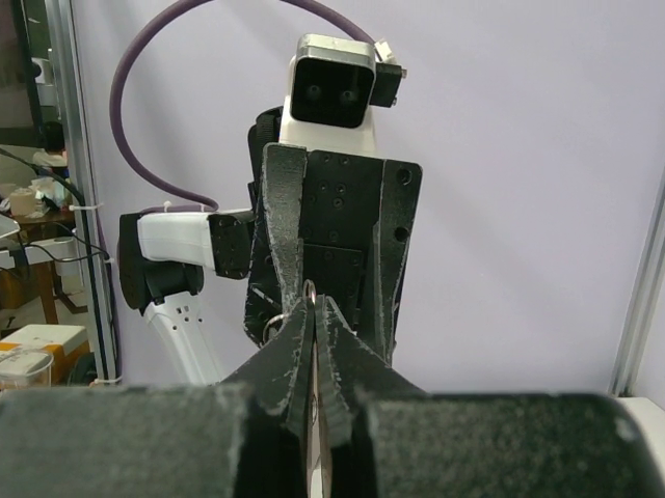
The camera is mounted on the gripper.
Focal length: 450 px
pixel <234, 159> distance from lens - 72.9 cm
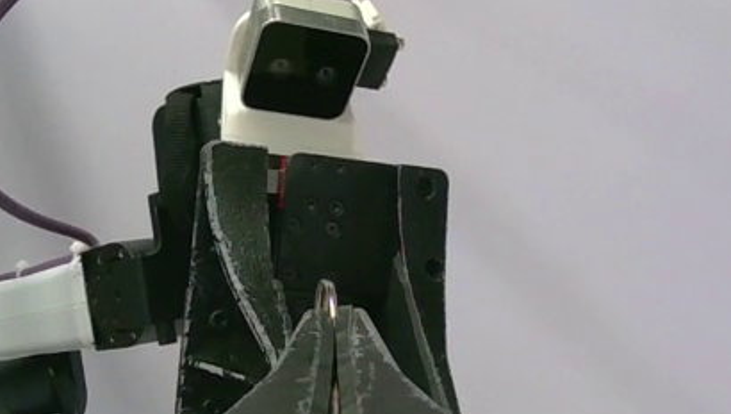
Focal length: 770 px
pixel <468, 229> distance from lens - 80.5 cm
